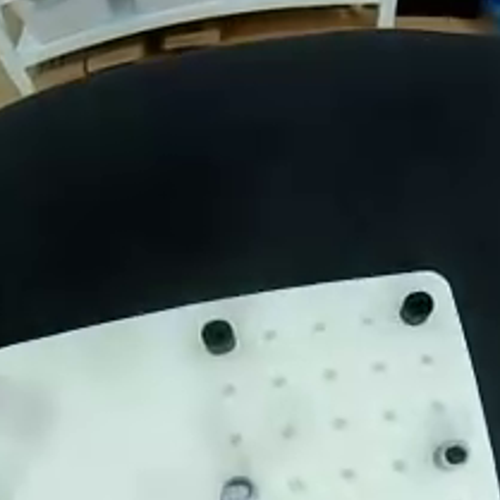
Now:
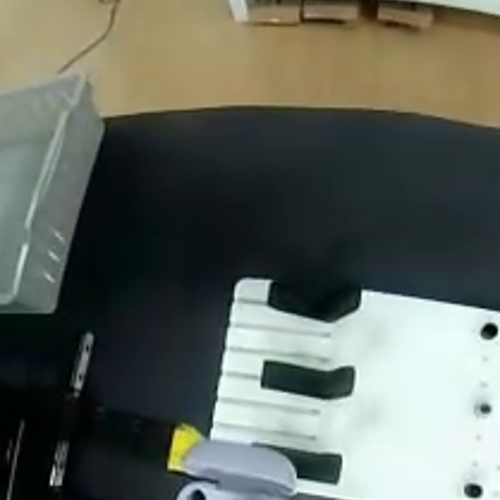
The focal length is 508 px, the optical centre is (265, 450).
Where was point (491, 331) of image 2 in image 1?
[223, 334]
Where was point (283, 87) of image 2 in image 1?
hidden
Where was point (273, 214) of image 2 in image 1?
out of view
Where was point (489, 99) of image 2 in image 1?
hidden
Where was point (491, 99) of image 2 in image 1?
hidden
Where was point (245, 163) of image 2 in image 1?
out of view
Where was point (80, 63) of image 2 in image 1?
out of view
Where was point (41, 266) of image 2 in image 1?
out of view
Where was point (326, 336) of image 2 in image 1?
out of view
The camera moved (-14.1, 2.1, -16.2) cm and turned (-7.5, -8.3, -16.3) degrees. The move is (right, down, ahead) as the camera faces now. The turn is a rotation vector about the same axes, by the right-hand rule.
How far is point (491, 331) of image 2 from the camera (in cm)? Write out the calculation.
In image 1: (223, 334)
Lens distortion: too large to triangulate
Depth ≈ 34.2 cm
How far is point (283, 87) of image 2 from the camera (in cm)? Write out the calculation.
In image 1: hidden, so can't triangulate
Depth ≈ 120.8 cm
